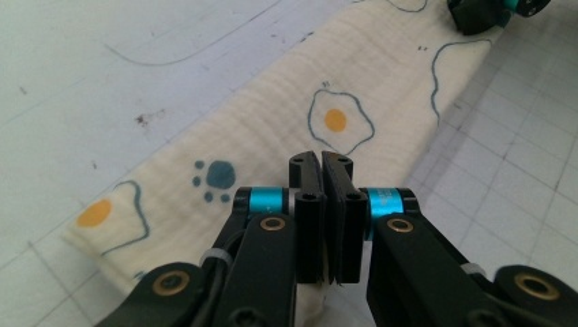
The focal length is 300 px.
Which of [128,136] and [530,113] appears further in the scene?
[530,113]

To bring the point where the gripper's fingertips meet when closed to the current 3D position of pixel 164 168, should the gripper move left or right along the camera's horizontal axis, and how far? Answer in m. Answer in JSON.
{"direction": "left", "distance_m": 0.050}

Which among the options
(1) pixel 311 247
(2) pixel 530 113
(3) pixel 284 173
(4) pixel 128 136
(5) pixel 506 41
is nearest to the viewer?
(1) pixel 311 247

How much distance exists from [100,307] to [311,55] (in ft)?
0.398

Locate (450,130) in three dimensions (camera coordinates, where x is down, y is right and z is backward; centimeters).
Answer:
(-1.6, 7.9, -14.5)

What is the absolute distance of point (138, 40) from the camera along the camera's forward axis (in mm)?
157

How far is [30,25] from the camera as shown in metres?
0.156

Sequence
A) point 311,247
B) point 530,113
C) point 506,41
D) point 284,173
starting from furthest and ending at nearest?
point 506,41 → point 530,113 → point 284,173 → point 311,247

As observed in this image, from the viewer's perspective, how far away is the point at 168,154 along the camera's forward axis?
0.099 m

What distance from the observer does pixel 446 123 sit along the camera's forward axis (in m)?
0.146

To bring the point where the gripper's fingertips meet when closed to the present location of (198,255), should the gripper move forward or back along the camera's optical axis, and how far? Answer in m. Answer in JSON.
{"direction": "back", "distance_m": 0.024}

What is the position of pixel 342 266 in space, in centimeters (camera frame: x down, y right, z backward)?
(2.7, 1.4, -7.6)

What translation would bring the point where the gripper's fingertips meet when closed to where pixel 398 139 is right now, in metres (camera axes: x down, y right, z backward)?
(-0.017, 0.035, -0.006)

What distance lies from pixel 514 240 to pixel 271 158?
0.105 m

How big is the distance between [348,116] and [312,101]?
0.016 m

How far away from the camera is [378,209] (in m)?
0.076

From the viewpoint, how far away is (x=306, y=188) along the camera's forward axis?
7.8 centimetres

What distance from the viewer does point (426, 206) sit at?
0.124 m

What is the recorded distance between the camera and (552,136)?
149mm

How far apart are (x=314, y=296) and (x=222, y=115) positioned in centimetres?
6.8

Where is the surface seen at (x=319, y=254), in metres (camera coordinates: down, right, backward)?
(0.023, 0.008, -0.075)

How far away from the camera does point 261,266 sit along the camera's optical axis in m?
0.056

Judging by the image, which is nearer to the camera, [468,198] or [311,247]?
[311,247]

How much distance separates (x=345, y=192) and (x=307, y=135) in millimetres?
41

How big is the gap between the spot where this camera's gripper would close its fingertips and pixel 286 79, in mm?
43

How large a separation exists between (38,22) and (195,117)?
108 millimetres

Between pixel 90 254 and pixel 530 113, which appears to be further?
pixel 530 113
